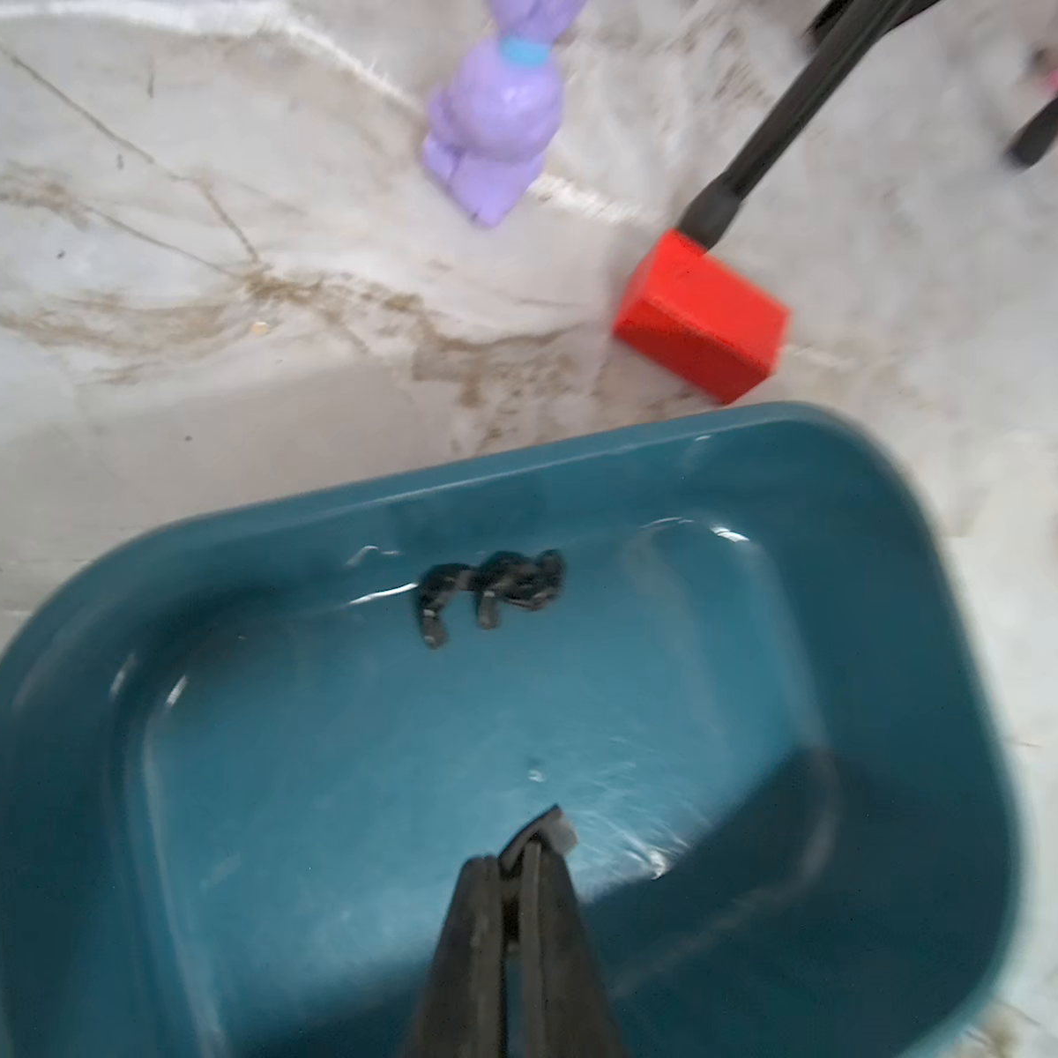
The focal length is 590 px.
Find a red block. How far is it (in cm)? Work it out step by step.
Position in the image: (696, 317)
Opposite edges: (634, 274), (774, 368)
Apparent span = √((774 − 634)² + (368 − 274)²) = 169 px
Real span ≈ 5.9 cm
Distance from the camera = focal length × real span / apparent span = 590 × 5.9 / 169 = 20.6 cm
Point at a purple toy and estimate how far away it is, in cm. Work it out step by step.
Position in the image: (497, 112)
Opposite edges: (450, 82), (560, 122)
Apparent span = √((560 − 450)² + (122 − 82)²) = 117 px
Real span ≈ 3.5 cm
Distance from the camera = focal length × real span / apparent span = 590 × 3.5 / 117 = 17.6 cm
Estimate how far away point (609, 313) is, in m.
0.226
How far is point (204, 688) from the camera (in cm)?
16.4
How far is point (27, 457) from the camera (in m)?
0.164
